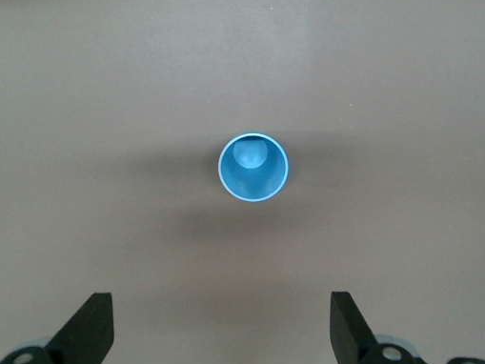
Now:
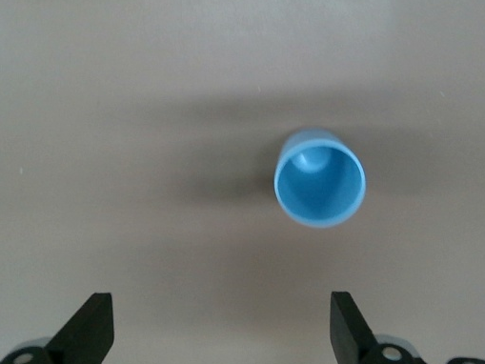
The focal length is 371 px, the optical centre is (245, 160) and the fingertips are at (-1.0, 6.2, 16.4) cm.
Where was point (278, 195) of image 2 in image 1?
[222, 177]
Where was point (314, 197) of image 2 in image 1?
[253, 183]
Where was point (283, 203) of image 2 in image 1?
[226, 185]
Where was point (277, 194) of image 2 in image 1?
[221, 176]
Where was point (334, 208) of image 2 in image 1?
[268, 188]
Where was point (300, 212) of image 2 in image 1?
[241, 193]
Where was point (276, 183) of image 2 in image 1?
[220, 167]
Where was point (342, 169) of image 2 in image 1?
[275, 161]
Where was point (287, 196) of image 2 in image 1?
[230, 182]
